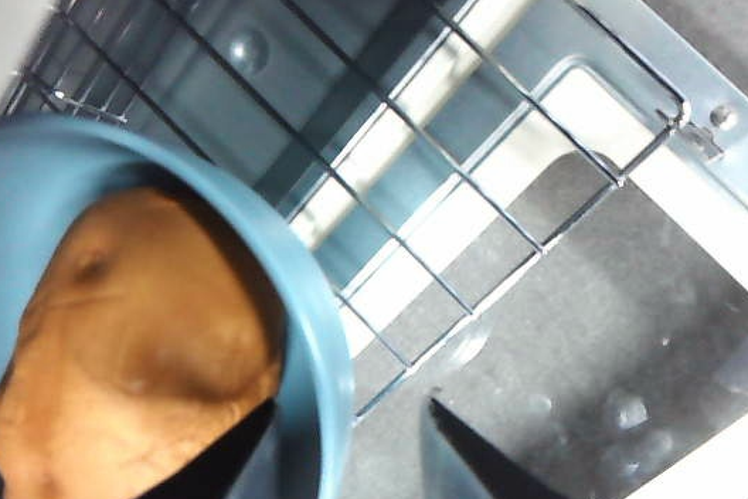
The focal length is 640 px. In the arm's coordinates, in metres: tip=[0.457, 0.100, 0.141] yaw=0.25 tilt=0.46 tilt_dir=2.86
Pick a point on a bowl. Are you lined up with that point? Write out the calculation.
Bowl: at (319, 336)
Where the gripper would land: (356, 413)
Error right in the picture ≈ -0.004 m
Error up in the picture ≈ 0.018 m
Picture right, in the arm's axes = (cos(yaw), sin(yaw)) = (cos(0.25), sin(0.25)) = (0.969, 0.247)
Picture up, in the arm's axes = (-sin(yaw), cos(yaw)) = (-0.247, 0.969)
Move = error right × picture right + error up × picture up = -0.004 × (0.969, 0.247) + 0.018 × (-0.247, 0.969) = (-0.008, 0.016) m
New position = tip + move = (0.457, 0.100) + (-0.008, 0.016) = (0.449, 0.116) m
Distance to move = √((-0.008)² + 0.016²) = 0.018 m
Lined up (within 0.02 m)? 0.018 < 0.02, so yes
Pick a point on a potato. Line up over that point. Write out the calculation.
Potato: at (135, 363)
Where the gripper would land: (356, 413)
Error right in the picture ≈ -0.040 m
Error up in the picture ≈ 0.011 m
Picture right, in the arm's axes = (cos(yaw), sin(yaw)) = (cos(0.25), sin(0.25)) = (0.969, 0.247)
Picture up, in the arm's axes = (-sin(yaw), cos(yaw)) = (-0.247, 0.969)
Move = error right × picture right + error up × picture up = -0.040 × (0.969, 0.247) + 0.011 × (-0.247, 0.969) = (-0.041, 0.001) m
New position = tip + move = (0.457, 0.100) + (-0.041, 0.001) = (0.416, 0.101) m
Distance to move = √((-0.041)² + 0.001²) = 0.041 m
Lined up already (within 0.02 m)? 0.041 ≥ 0.02, so no
